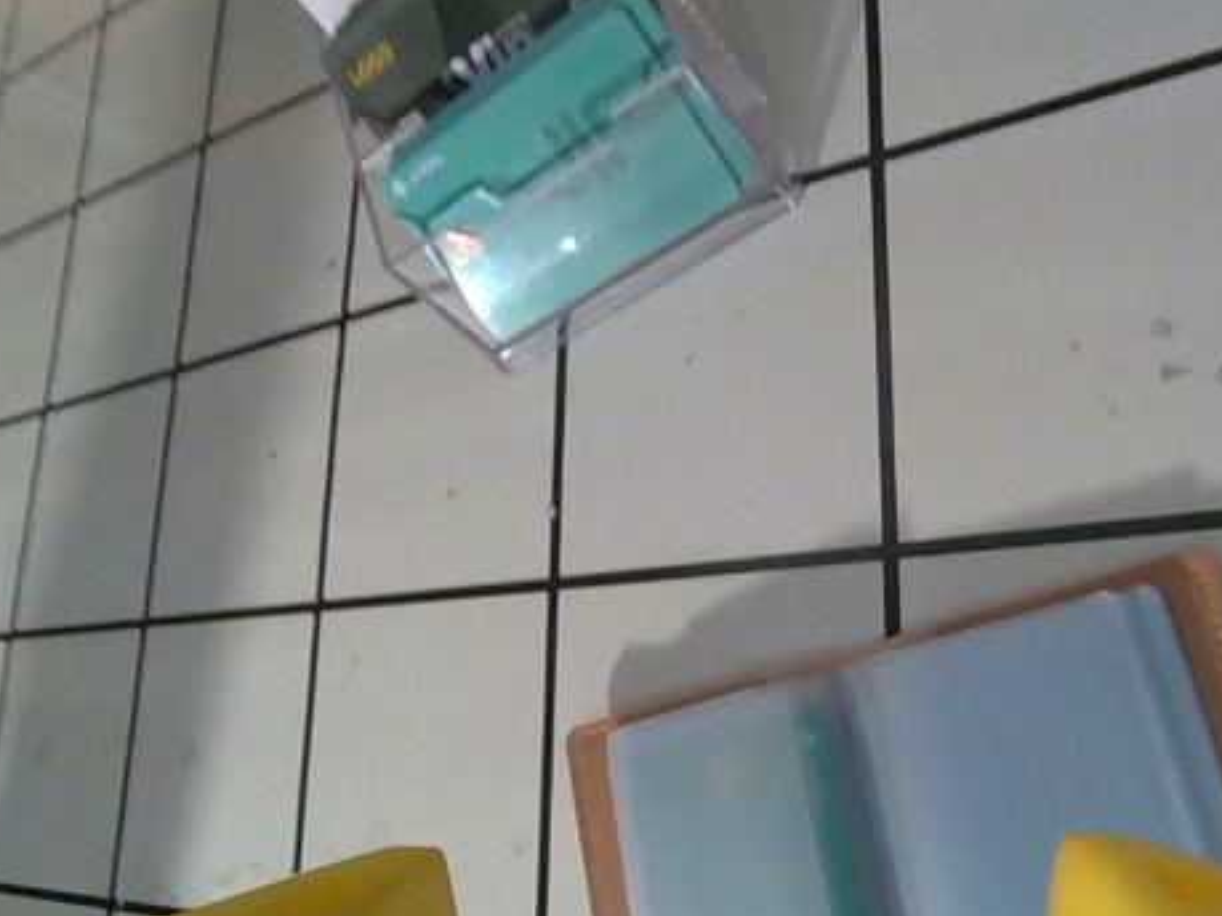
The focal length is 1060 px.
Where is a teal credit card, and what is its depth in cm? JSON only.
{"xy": [573, 166], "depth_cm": 26.8}
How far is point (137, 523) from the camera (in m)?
0.41
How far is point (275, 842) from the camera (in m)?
0.33
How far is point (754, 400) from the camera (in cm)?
26.8
